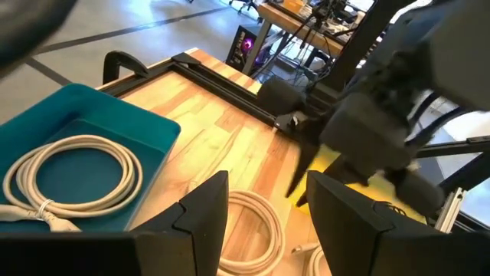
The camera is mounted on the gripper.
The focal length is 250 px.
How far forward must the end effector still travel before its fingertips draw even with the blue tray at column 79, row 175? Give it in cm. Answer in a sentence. Ignoring sideways offset, the blue tray at column 79, row 175 is ahead of the fingertips along the tool axis by 21.4 centimeters.
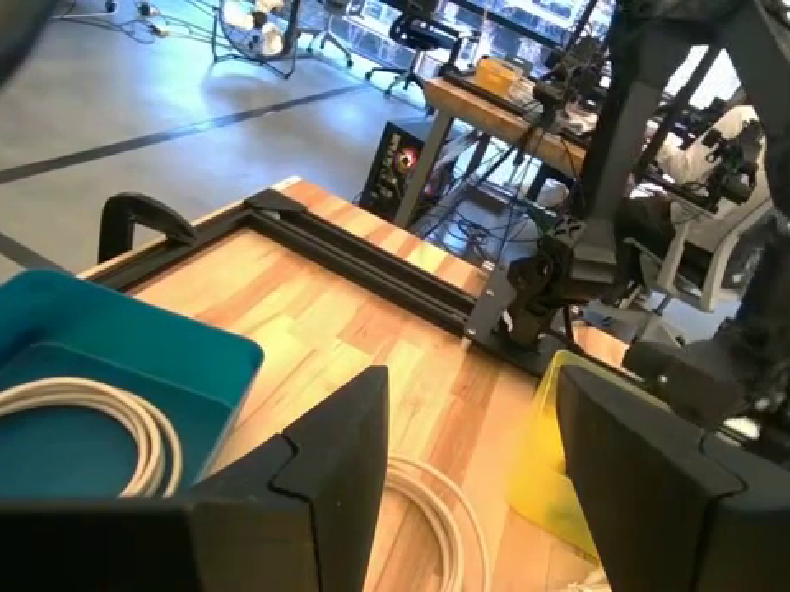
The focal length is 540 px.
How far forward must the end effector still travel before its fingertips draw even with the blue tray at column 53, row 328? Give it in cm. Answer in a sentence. Ignoring sideways offset, the blue tray at column 53, row 328 is ahead of the fingertips along the tool axis by 28.7 centimeters.
